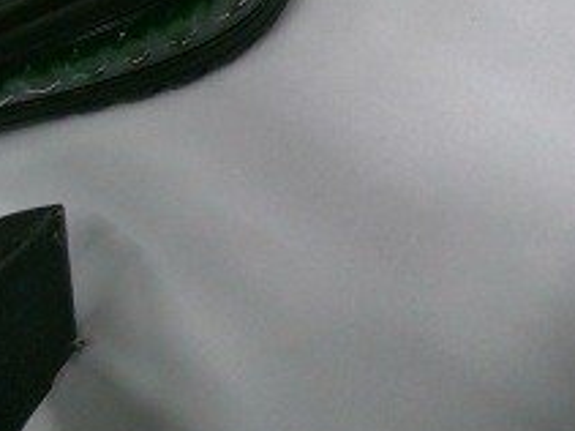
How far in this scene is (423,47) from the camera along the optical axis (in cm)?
12.3

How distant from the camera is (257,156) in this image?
114 mm

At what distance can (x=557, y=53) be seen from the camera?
0.399 ft

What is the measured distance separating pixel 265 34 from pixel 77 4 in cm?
4.1

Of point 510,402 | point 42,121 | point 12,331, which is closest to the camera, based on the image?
point 12,331

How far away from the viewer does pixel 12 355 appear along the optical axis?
7.1 centimetres

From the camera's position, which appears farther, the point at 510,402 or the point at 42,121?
the point at 42,121

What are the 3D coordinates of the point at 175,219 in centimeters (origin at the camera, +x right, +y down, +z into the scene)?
(-2.1, 0.1, 11.0)

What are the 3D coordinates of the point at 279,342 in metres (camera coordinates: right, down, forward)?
(-0.001, 0.021, 0.101)

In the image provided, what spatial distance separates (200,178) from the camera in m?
0.113

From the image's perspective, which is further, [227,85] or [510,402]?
[227,85]

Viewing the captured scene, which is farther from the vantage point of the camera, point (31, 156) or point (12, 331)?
point (31, 156)

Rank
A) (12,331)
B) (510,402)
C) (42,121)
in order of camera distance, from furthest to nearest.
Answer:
(42,121), (510,402), (12,331)

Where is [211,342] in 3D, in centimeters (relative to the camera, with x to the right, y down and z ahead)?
(-1.3, 2.1, 10.2)

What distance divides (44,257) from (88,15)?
0.153ft

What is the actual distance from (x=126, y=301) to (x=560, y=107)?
3.59 inches

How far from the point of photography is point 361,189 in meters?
0.111

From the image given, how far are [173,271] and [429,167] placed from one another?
0.052m

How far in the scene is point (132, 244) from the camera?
0.109m

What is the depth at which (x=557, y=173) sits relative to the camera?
11.2cm

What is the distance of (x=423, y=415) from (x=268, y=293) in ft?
0.107

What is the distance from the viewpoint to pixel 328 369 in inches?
3.93
